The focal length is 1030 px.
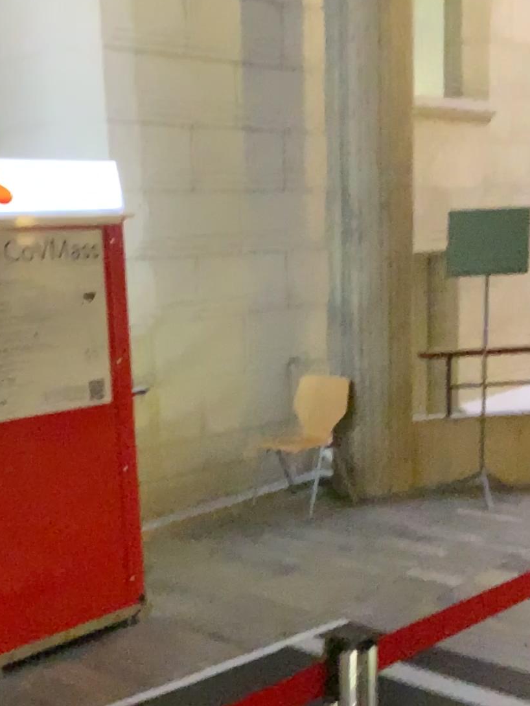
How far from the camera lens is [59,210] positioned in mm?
4218

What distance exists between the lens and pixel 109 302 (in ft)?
14.6

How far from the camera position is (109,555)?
4.52 meters

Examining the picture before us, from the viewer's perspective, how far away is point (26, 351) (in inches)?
163

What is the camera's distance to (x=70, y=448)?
4355 mm

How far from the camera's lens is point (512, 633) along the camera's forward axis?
14.9 ft
